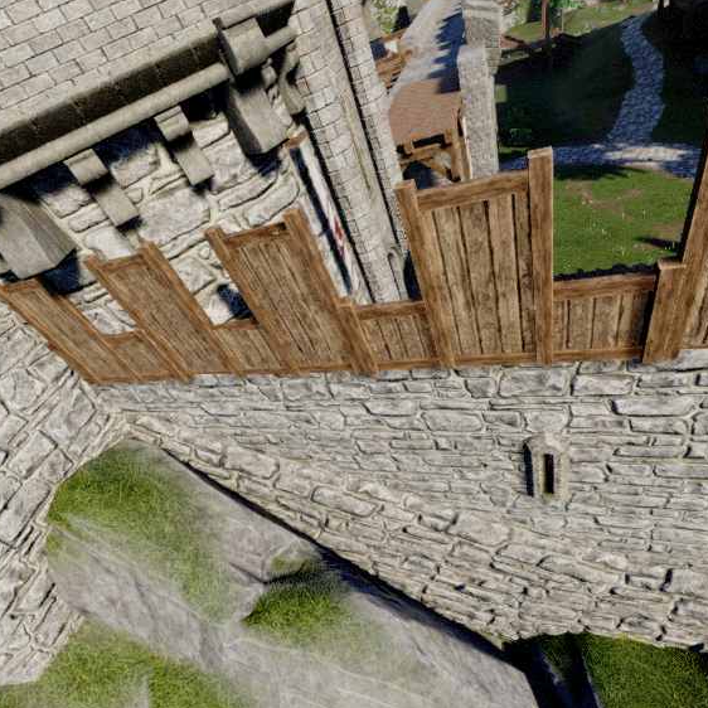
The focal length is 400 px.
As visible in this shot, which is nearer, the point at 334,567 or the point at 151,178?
the point at 151,178

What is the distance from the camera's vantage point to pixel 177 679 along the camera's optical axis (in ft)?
21.8

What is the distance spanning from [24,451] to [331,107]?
286 inches

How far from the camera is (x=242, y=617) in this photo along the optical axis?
6.45 meters

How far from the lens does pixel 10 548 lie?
5.96 metres

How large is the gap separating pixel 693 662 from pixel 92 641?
11.4 m

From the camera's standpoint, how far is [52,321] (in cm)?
601

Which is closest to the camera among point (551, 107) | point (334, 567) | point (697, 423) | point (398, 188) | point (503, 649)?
point (398, 188)

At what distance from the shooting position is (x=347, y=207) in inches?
298

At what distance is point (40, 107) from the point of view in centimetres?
386

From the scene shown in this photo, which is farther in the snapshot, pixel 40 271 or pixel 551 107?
pixel 551 107

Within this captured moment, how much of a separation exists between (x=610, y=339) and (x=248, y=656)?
6.88 m

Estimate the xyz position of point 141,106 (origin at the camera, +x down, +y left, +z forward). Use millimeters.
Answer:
(-2701, 2318, 4344)

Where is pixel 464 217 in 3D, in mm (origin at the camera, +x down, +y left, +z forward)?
(-1148, -921, 3379)

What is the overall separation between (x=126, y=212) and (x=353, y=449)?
4686 mm

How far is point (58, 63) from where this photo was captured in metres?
3.80

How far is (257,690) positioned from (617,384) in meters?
7.09

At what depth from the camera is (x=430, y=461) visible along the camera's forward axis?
6429 mm

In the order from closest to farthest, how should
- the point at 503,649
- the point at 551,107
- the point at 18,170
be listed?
the point at 18,170
the point at 503,649
the point at 551,107

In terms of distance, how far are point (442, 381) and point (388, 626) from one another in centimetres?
513

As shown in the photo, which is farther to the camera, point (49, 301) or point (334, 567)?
point (334, 567)

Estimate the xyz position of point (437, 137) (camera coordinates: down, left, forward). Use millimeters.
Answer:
(-9019, -3477, 16761)

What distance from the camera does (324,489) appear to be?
7.64 m
